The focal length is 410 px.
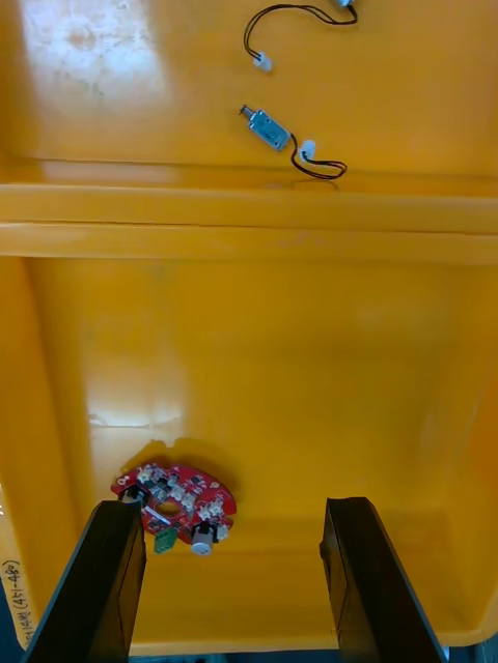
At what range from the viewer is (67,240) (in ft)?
0.55

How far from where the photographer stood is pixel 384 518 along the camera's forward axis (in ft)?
1.09

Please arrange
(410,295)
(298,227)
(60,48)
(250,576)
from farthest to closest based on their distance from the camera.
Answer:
(250,576), (410,295), (60,48), (298,227)

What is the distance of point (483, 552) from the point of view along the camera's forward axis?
0.947 ft

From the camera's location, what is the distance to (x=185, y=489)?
294 mm

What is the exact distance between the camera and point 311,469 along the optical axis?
30.8cm

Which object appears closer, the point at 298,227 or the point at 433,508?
the point at 298,227

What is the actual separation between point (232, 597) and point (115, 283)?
25.6cm

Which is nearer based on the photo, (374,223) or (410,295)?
(374,223)

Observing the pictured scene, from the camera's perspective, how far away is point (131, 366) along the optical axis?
0.27 m

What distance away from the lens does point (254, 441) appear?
11.62 inches

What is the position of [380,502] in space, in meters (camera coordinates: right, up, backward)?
(0.114, -0.146, -0.326)

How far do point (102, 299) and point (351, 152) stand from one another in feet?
0.55

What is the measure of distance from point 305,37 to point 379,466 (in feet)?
0.93

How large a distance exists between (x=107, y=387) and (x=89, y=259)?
0.09 metres

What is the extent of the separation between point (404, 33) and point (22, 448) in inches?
11.99

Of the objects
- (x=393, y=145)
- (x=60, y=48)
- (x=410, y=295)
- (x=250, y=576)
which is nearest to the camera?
(x=60, y=48)

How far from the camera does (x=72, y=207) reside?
0.16 m

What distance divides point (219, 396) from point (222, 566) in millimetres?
159

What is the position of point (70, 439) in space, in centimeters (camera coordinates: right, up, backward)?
(-12.0, -8.4, -28.9)

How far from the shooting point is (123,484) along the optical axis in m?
0.30

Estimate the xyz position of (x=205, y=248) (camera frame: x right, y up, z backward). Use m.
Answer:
(-0.014, 0.031, -0.173)

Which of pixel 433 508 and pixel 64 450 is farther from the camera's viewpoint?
pixel 433 508
